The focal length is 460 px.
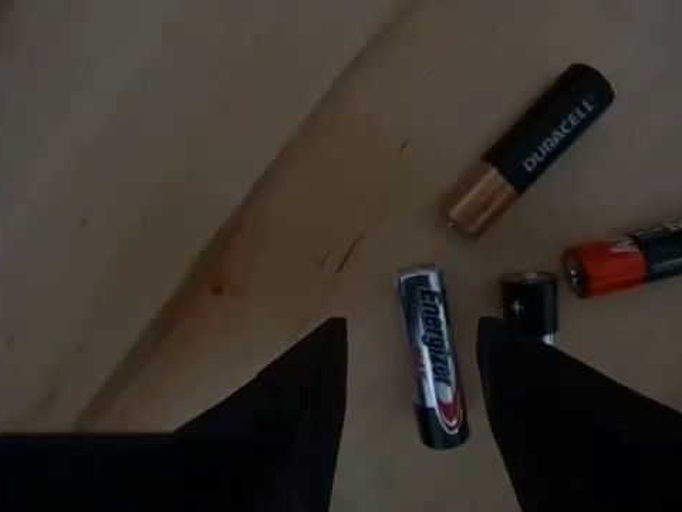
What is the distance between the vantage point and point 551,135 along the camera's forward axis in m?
0.102

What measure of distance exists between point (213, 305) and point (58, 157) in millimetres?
52

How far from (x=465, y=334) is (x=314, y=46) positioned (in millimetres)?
82

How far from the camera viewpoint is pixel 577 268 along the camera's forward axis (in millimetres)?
108

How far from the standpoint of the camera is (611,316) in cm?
11.9

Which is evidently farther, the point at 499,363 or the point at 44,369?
the point at 44,369

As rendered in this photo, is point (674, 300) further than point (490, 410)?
Yes

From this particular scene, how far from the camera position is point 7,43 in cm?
11.3

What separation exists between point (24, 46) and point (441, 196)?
106mm

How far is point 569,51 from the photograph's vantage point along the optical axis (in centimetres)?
10.9

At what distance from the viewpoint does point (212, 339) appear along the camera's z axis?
4.86 inches

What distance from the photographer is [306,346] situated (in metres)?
0.089

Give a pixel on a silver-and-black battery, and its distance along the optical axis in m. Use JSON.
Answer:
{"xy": [434, 376], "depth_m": 0.115}

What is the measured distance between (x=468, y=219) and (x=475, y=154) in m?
0.019

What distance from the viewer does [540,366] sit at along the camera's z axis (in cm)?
7.6

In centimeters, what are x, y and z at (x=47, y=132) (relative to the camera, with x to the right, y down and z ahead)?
(-7.1, -3.0, 11.6)

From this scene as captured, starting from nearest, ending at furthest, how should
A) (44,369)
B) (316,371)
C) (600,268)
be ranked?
(316,371) < (600,268) < (44,369)

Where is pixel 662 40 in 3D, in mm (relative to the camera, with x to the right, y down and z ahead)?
(79, -53, 108)
